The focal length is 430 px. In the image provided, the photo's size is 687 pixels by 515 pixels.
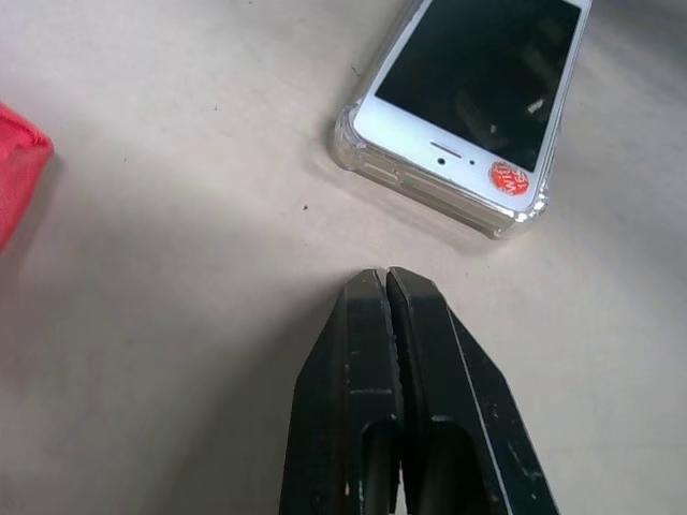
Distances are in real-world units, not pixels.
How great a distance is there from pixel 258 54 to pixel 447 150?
0.06m

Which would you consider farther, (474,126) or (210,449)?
(474,126)

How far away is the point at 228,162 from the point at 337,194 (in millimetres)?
29

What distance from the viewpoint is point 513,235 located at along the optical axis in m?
0.12

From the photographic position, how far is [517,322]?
113mm

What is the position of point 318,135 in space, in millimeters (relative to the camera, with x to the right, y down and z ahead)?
(-7, -35, 119)

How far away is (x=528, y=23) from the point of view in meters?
0.14

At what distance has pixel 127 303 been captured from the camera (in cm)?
9.0

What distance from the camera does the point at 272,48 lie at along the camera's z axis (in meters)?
0.13

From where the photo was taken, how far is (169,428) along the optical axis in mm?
83

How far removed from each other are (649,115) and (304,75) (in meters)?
0.13

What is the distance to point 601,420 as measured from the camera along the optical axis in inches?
4.13

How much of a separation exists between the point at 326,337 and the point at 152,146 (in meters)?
0.07

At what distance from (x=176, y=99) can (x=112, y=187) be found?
0.101ft

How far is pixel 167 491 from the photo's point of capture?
78 mm

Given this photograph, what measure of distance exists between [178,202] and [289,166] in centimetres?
3.0

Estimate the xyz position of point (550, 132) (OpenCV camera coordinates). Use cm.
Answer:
(5.9, -3.7, 12.1)

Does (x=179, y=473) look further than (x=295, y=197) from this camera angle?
No

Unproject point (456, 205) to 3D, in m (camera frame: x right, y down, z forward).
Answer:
(0.029, -0.014, 0.110)

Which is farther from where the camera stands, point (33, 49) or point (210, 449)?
point (33, 49)

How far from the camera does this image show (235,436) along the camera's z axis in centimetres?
8.4
